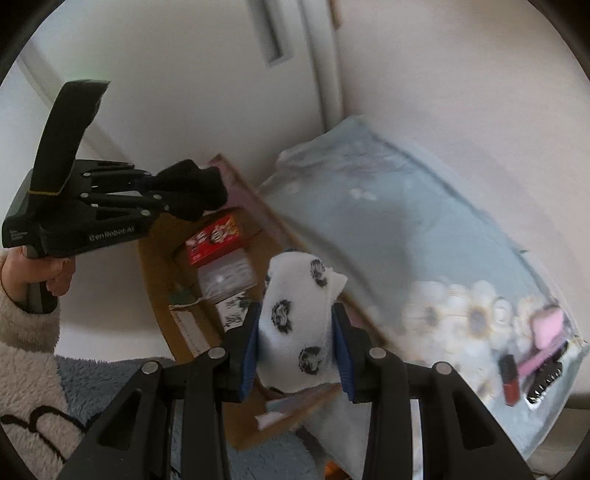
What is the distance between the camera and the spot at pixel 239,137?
0.309 m.
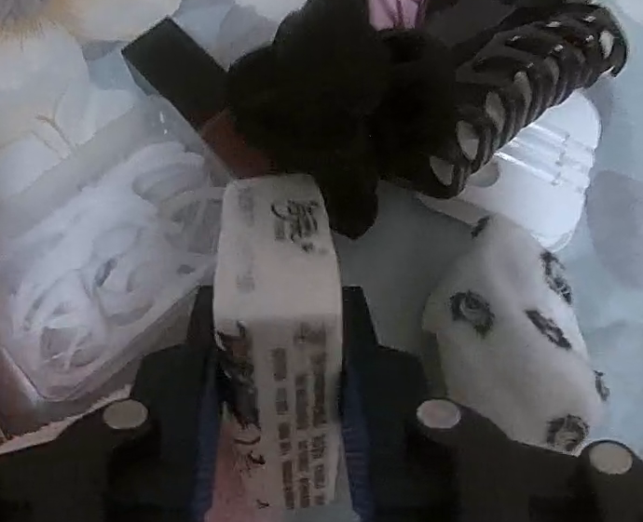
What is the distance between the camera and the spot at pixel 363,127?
0.145 m.
